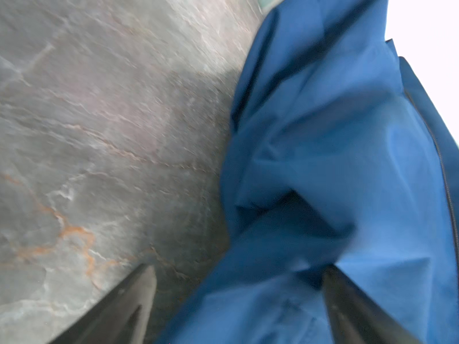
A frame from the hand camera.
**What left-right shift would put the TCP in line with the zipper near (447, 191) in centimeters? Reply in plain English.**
Measured sideways from the fingers, the position of the zipper near (447, 191) is 18.2 centimetres to the right.

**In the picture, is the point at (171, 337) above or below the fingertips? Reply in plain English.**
In the picture, the point at (171, 337) is below the fingertips.

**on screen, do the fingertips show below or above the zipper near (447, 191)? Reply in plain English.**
The fingertips appear below the zipper near (447, 191) in the camera image.

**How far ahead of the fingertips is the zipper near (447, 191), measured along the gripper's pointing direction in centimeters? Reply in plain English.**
The remaining forward travel before the fingers are even with the zipper near (447, 191) is 7.6 centimetres.

